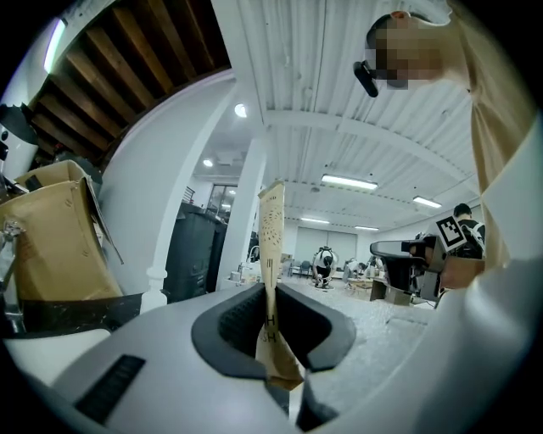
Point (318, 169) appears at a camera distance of 2.69 m.
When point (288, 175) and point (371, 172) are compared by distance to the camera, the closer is point (371, 172).
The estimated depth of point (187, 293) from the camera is 0.84 m.
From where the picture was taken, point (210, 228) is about 1.20 m away.
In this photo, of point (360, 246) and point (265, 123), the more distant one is point (360, 246).
